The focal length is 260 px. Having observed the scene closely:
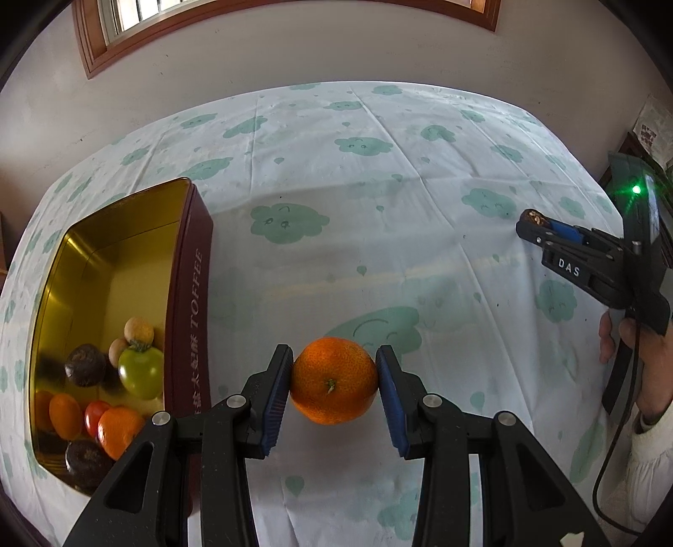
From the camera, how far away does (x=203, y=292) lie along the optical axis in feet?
0.55

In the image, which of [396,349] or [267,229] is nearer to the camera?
[396,349]

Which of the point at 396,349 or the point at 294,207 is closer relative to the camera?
the point at 396,349

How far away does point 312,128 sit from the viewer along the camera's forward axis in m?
0.29

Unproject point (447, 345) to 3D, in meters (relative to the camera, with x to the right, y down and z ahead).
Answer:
(0.075, 0.040, 0.159)

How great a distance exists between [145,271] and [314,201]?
166 mm

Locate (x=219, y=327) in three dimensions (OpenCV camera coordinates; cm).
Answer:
(-7.9, 2.8, 16.5)

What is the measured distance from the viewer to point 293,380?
0.335 ft

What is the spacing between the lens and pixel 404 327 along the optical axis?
0.544 ft

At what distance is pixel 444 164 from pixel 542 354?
225 mm

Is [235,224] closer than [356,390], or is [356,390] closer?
[356,390]

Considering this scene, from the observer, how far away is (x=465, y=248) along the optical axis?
0.652 ft

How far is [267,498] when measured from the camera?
0.11 meters

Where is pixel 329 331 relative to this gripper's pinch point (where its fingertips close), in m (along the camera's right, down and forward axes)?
(-0.003, -0.006, 0.034)

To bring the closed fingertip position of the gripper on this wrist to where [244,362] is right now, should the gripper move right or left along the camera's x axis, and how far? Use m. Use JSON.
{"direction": "left", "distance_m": 0.058}

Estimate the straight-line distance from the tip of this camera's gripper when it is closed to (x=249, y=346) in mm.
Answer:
62

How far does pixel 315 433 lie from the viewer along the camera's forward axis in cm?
13.4

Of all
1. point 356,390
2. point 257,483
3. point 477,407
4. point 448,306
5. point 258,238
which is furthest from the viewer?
point 258,238

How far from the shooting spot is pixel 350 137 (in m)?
0.28

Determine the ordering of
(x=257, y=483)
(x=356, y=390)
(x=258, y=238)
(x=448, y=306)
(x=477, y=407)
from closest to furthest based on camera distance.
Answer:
(x=356, y=390) < (x=257, y=483) < (x=477, y=407) < (x=448, y=306) < (x=258, y=238)

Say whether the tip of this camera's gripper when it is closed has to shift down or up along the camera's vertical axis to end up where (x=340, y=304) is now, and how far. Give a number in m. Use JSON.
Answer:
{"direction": "up", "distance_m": 0.023}

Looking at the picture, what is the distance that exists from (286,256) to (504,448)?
7.02 inches

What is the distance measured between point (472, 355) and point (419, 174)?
18.7cm

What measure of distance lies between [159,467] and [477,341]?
0.19 meters

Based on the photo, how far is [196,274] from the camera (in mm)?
160

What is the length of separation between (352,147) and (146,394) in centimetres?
30.3

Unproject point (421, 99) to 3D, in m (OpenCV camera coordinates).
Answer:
(0.157, -0.339, 0.362)
